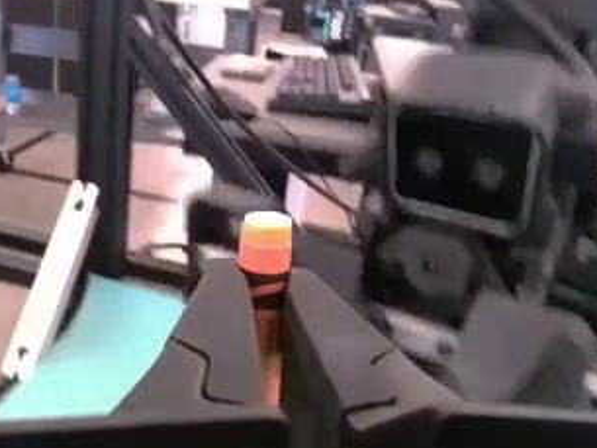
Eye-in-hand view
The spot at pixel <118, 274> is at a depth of 52.3 centimeters.
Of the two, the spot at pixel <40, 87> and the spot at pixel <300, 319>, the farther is the spot at pixel <40, 87>.
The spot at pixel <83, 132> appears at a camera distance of 45.8 centimeters.
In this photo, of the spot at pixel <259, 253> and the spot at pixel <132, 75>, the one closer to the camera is the spot at pixel <259, 253>.
